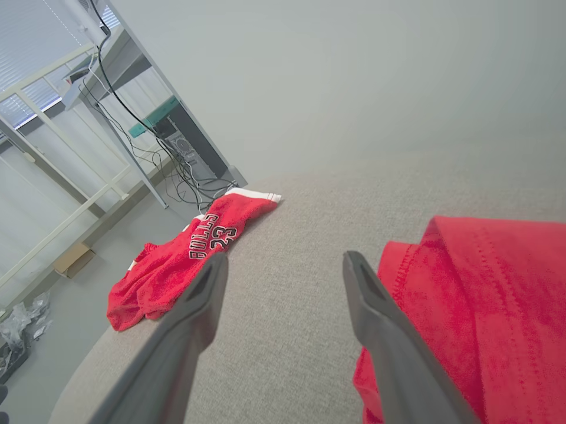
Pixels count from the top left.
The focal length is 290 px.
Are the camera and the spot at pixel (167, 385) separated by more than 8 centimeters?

no

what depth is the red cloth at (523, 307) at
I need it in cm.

9.8 centimeters

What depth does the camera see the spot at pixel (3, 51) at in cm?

173.5 centimeters

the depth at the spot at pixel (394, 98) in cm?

60.2 centimeters

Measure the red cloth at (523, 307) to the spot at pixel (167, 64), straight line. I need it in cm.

99.7 centimeters

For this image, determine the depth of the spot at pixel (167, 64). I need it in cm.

87.4 centimeters

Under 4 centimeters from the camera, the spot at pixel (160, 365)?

no

